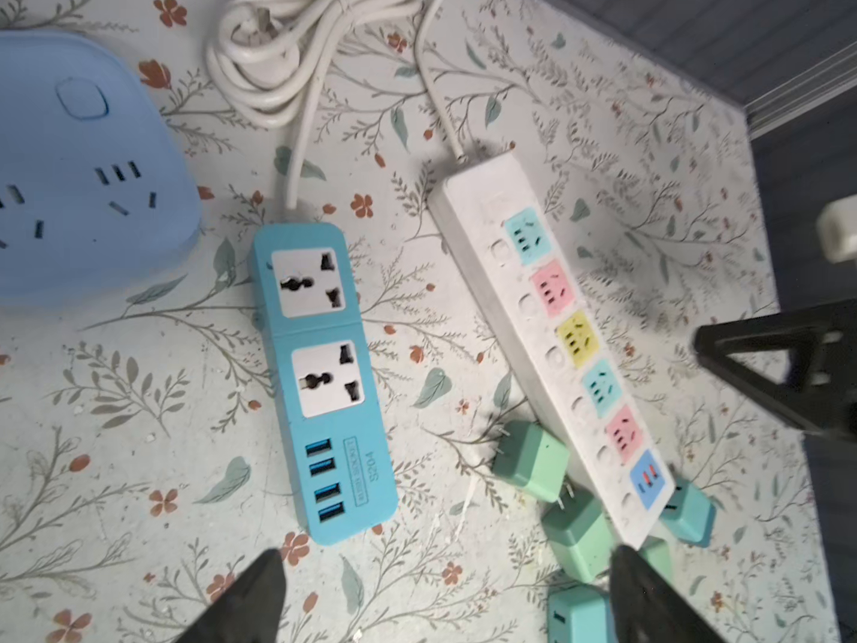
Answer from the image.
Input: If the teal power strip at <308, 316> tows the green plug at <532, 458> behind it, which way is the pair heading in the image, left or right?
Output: Left.
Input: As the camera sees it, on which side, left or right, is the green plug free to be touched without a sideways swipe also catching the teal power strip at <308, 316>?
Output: Right.
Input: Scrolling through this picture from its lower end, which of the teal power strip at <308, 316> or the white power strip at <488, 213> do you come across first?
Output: The teal power strip.
